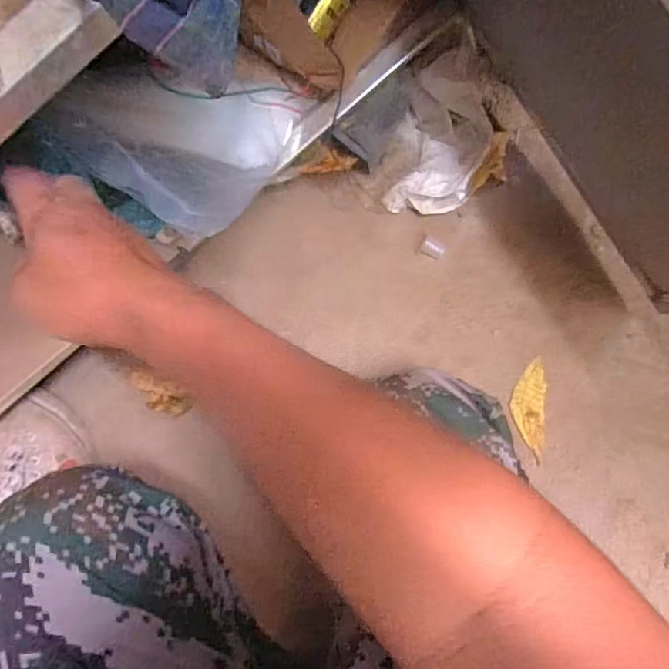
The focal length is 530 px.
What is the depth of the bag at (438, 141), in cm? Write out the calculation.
Edges: (463, 46), (395, 213)
True size ≈ 20.2 cm
Apparent size = √((463 − 395)² + (213 − 46)²) = 180 px
Depth = focal length × true size ÷ apparent size = 530 × 20.2 ÷ 180 = 59.5 cm
